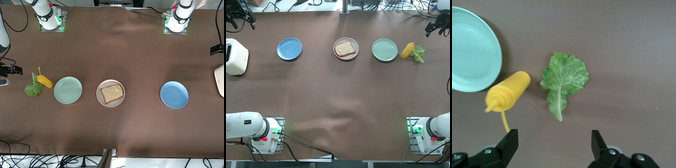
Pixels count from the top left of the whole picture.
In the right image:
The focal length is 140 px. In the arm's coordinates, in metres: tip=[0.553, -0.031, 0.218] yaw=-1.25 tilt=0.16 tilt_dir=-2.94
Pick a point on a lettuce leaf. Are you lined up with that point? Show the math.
Lettuce leaf: pixel (563, 81)
Going straight down, the gripper lands at: (561, 87)
Offset right in the image ≈ 0.006 m
Offset up in the image ≈ 0.017 m
Image right, in the arm's axes = (cos(yaw), sin(yaw)) = (cos(-1.25), sin(-1.25)) = (0.315, -0.949)
Image up, in the arm's axes = (-sin(yaw), cos(yaw)) = (0.949, 0.315)
Move = offset right × image right + offset up × image up = 0.006 × (0.315, -0.949) + 0.017 × (0.949, 0.315) = (0.018, 0.000) m
New position = tip + move = (0.553, -0.031) + (0.018, 0.000) = (0.571, -0.031) m
Length of the move = √(0.018² + 0.000²) = 0.018 m
Lined up (within 0.02 m)? 0.018 < 0.02, so yes
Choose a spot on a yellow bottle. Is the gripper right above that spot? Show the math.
Yellow bottle: pixel (508, 92)
Going straight down, the gripper lands at: (561, 87)
Offset right in the image ≈ -0.085 m
Offset up in the image ≈ 0.029 m, ignoring height (the point only appears below the landing spot because of the viewpoint)
Image right, in the arm's axes = (cos(yaw), sin(yaw)) = (cos(-1.25), sin(-1.25)) = (0.315, -0.949)
Image up, in the arm's axes = (-sin(yaw), cos(yaw)) = (0.949, 0.315)
Move = offset right × image right + offset up × image up = -0.085 × (0.315, -0.949) + 0.029 × (0.949, 0.315) = (0.001, 0.090) m
New position = tip + move = (0.553, -0.031) + (0.001, 0.090) = (0.554, 0.059) m
Length of the move = √(0.001² + 0.090²) = 0.090 m
Lined up (within 0.02 m)? 0.090 ≥ 0.02, so no
